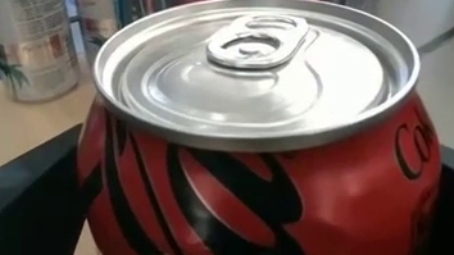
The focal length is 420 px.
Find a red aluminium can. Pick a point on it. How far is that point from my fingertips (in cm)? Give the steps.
Where the fingertips would meet: pixel (244, 145), depth ≈ 10.9 cm
Red aluminium can: pixel (259, 150), depth ≈ 5.8 cm
Forward = object depth - fingertip depth = 5.8 - 10.9 = -5.1 cm
Right of the fingertips ≈ -0.3 cm
Down from the fingertips ≈ -0.8 cm
Total distance = √(forward² + right² + down²) = √((-5.1)² + (-0.3)² + (-0.8)²) = 5.2 cm
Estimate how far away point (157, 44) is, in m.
0.086
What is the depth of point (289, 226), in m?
0.059
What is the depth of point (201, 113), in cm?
6.6
